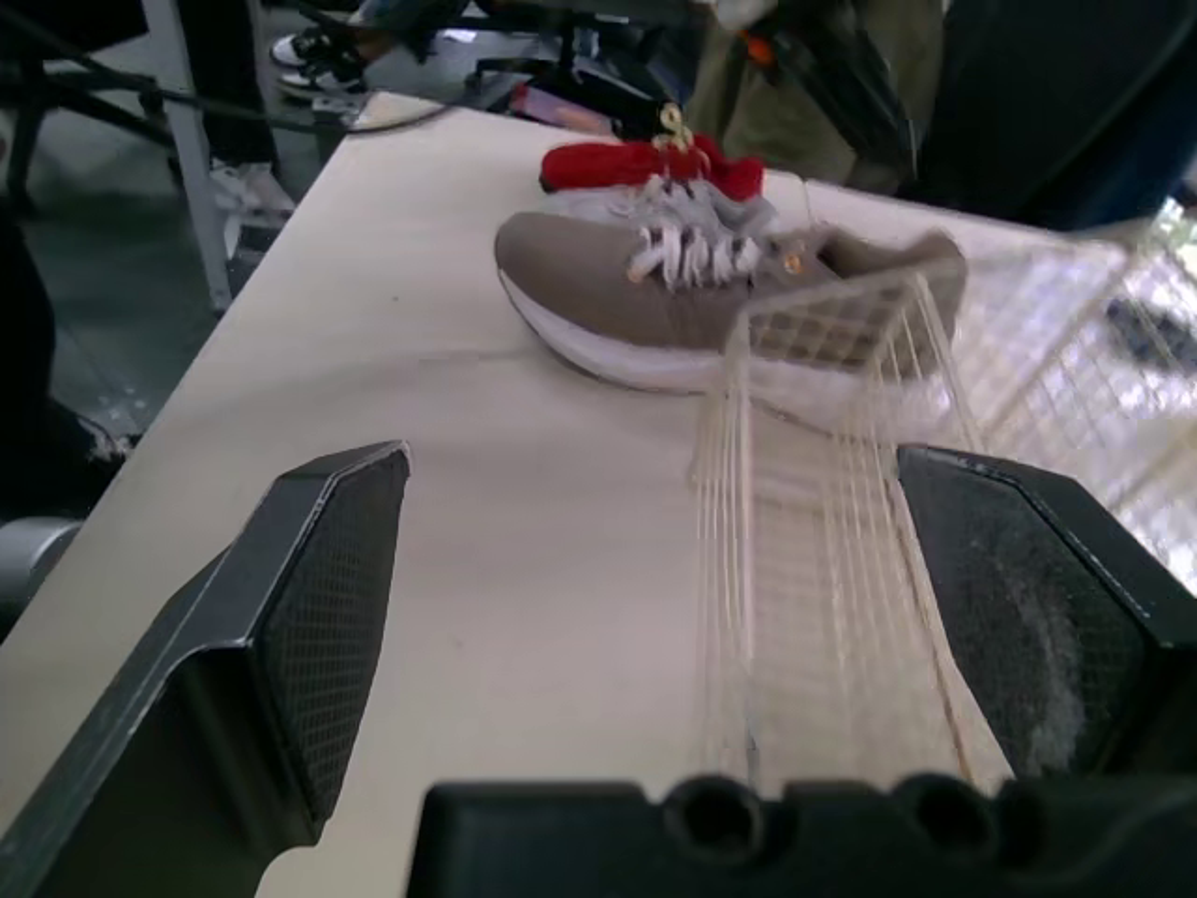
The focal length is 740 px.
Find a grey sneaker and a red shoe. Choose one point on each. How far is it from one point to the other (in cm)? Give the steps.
Grey sneaker: at (696, 204), depth ≈ 44.5 cm
Red shoe: at (575, 167), depth ≈ 49.6 cm
Difference in the image plane ≈ 8.7 cm
Depth difference = 49.6 - 44.5 = 5.1 cm
Distance = √(difference in the image plane² + depth difference²) = √(8.7² + 5.1²) = 10.1 cm
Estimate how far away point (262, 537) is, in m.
0.069
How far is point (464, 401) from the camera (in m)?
0.378
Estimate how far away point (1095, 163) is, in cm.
82.0
